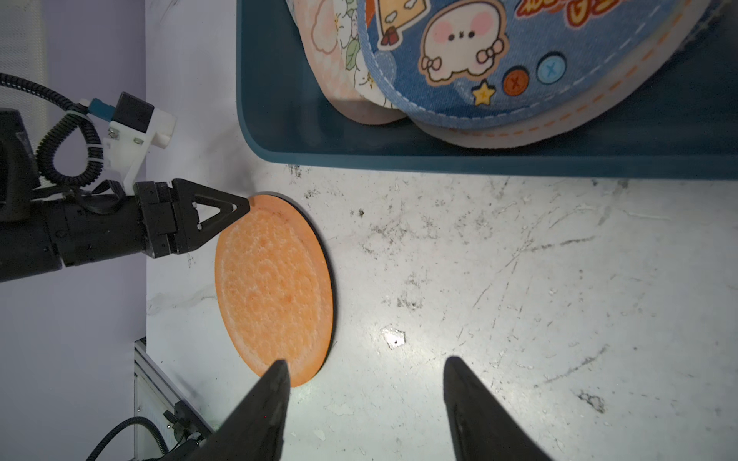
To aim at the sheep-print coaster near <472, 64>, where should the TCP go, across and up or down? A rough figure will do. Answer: right by 6 cm / up by 10 cm
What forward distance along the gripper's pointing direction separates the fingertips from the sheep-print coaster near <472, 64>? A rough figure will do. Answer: 12 cm
